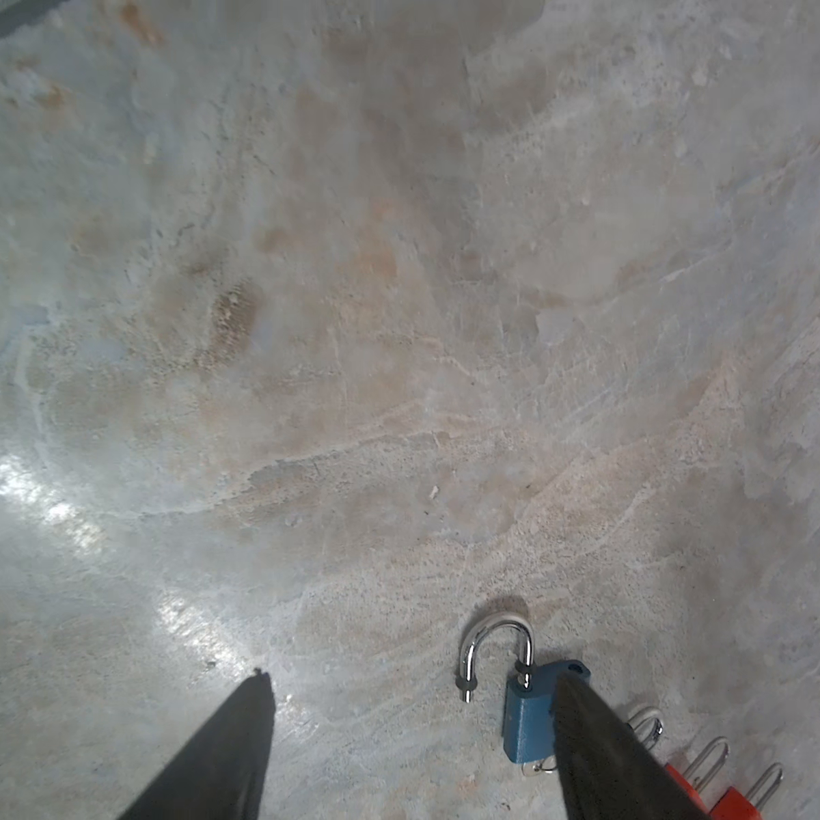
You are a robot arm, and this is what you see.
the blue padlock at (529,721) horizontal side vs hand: right
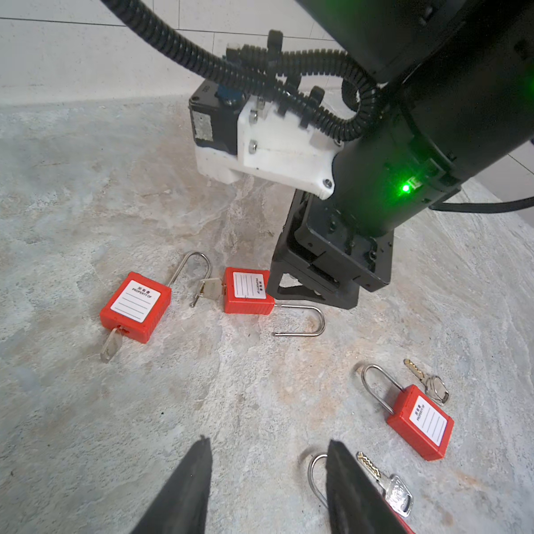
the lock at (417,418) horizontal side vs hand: right
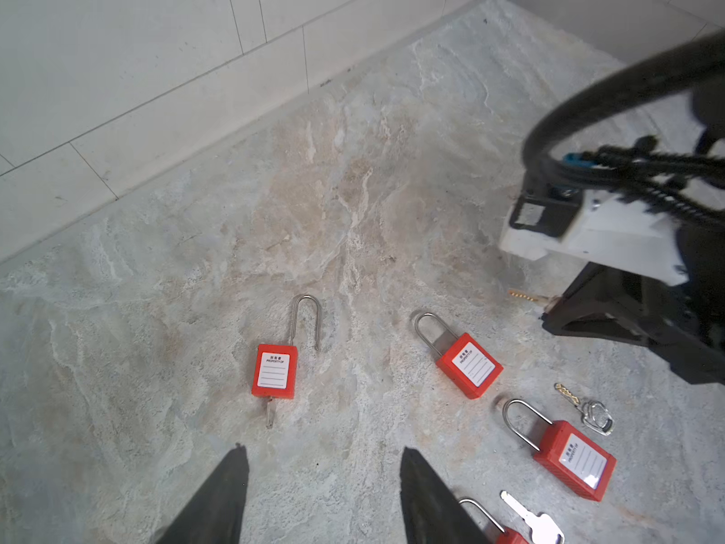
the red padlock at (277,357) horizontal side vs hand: left
